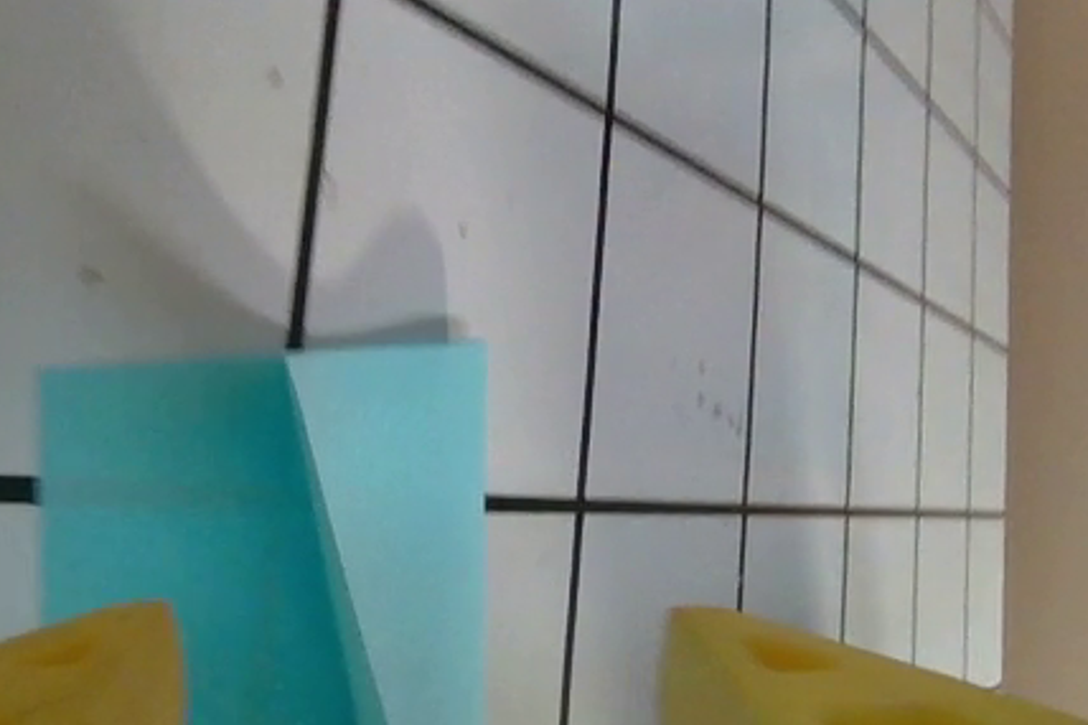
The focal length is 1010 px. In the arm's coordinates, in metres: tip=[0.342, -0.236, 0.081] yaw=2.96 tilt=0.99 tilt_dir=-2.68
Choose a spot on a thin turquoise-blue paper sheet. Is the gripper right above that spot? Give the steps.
Thin turquoise-blue paper sheet: pixel (285, 497)
Spot straight below the gripper: (21, 555)
Error right in the image: about 0.048 m
Error up in the image: about 0.003 m
Image right, in the arm's axes = (cos(yaw), sin(yaw)) = (cos(2.96), sin(2.96)) = (-0.984, 0.181)
Image up, in the arm's axes = (-sin(yaw), cos(yaw)) = (-0.181, -0.984)
Move = error right * image right + error up * image up = 0.048 * (-0.984, 0.181) + 0.003 * (-0.181, -0.984) = (-0.048, 0.006) m
New position = tip + move = (0.342, -0.236) + (-0.048, 0.006) = (0.294, -0.230) m
Distance to move = sqrt((-0.048)^2 + 0.006^2) = 0.048 m
Lined up (within 0.02 m)? 0.048 >= 0.02, so no
